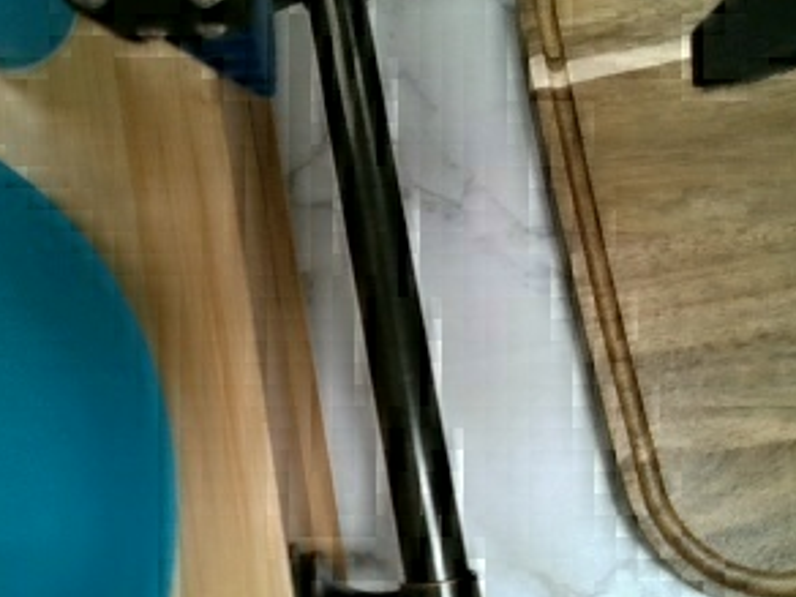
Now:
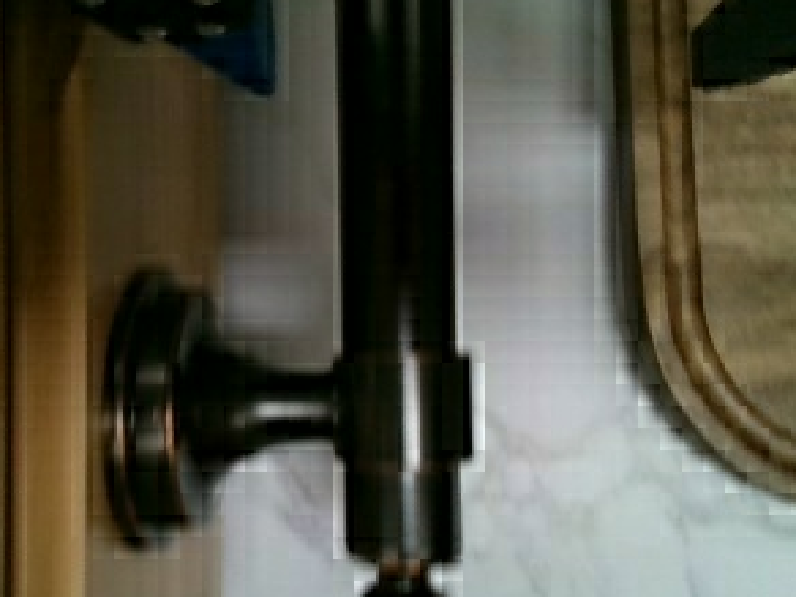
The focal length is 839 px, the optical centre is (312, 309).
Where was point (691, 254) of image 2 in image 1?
[651, 456]
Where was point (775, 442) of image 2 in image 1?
[727, 571]
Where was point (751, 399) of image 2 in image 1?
[706, 545]
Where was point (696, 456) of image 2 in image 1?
[681, 584]
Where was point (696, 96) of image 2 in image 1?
[634, 354]
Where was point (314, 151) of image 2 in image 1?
hidden
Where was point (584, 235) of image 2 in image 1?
[581, 445]
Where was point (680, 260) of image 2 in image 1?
[645, 460]
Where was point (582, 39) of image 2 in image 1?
[555, 318]
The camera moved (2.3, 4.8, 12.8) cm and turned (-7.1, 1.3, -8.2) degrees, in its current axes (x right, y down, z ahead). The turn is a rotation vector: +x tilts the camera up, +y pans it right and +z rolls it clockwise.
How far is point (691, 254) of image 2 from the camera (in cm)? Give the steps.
Match in image 1: (651, 456)
Lens distortion: small
Without the rotation = (651, 456) rotated by (7.1, -1.3, 8.2) degrees = (607, 394)
Shift in y = 394 - 254 = 140 px
Pixels from centre = 394 - 309 = 85 px
Depth = (focal length * move down - pixels from centre * move ahead) / shift = (839 * 4.8 - 85 * 12.8) / 140 = (4027.2 - 1088) / 140 = 2939.2 / 140 = 21.0 cm
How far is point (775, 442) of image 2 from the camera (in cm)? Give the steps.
Match in image 1: (727, 571)
Lens distortion: small
Without the rotation = (727, 571) rotated by (7.1, -1.3, 8.2) degrees = (658, 511)
Shift in x = 658 - 775 = -117 px
Pixels from centre = 658 - 312 = 346 px
Depth = (focal length * move right - pixels from centre * move ahead) / shift = (839 * 2.3 - 346 * 12.8) / (-117) = (1929.7 - 4428.8) / (-117) = -2499.1 / (-117) = 21.4 cm
